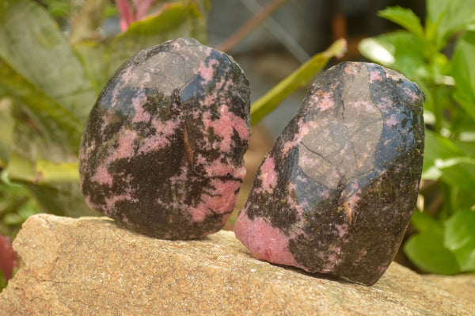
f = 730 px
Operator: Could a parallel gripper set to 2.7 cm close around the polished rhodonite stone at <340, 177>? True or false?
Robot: False
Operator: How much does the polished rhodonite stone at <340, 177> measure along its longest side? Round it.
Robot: In the real world, the longest dimension of the polished rhodonite stone at <340, 177> is about 9 cm.
